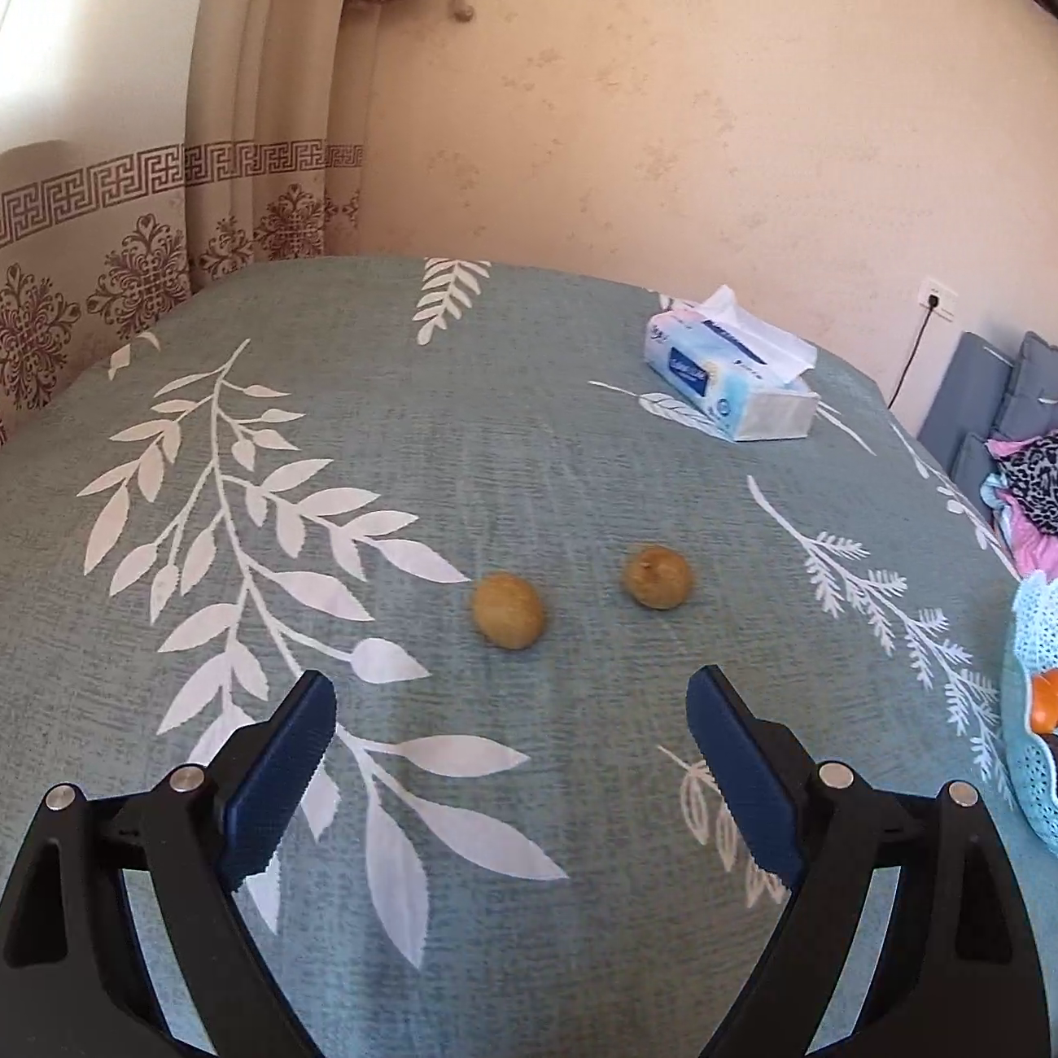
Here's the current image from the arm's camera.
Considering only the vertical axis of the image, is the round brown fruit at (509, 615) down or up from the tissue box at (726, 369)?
down

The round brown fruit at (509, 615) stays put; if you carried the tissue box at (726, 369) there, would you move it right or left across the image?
left

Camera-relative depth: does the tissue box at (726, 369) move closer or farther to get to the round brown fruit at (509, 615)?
closer

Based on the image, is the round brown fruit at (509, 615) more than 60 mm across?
nope

